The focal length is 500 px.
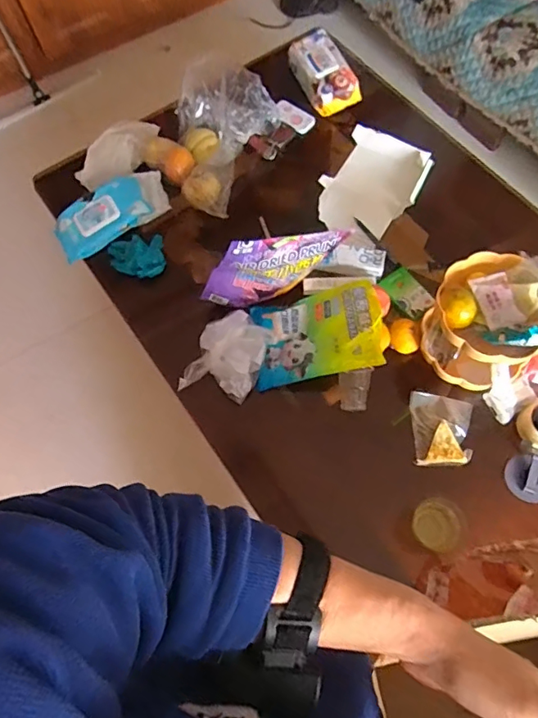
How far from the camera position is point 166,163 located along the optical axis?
119.8cm

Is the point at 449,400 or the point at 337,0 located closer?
the point at 449,400

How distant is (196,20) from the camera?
86.46 inches

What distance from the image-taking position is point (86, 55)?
207.8cm

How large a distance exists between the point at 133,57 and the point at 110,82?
146 millimetres

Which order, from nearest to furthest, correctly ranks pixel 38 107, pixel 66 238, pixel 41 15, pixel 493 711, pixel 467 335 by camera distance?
1. pixel 493 711
2. pixel 467 335
3. pixel 66 238
4. pixel 41 15
5. pixel 38 107

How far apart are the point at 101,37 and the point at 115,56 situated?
0.09 m

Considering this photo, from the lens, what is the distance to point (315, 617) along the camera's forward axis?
321 mm

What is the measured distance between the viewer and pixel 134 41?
2.14 metres

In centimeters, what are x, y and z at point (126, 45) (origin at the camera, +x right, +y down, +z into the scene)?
(-61.3, -134.7, 213.6)

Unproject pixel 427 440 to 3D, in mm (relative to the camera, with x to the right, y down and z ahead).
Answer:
(307, 158, 962)

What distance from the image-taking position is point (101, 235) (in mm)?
1154

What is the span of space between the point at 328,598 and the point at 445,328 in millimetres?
634

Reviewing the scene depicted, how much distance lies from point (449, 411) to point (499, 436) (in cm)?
29.2

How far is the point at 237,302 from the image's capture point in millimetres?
1074

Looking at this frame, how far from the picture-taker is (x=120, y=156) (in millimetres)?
1231

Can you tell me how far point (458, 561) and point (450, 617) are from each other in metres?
1.12

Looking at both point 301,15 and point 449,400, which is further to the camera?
point 301,15

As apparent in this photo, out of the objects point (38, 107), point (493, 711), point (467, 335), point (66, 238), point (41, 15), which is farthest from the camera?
point (38, 107)

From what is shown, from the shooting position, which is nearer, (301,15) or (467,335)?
(467,335)

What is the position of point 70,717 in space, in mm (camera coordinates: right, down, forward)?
(-59, 107, 147)

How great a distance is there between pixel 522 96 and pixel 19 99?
190.0 cm

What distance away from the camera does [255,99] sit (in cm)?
117.7
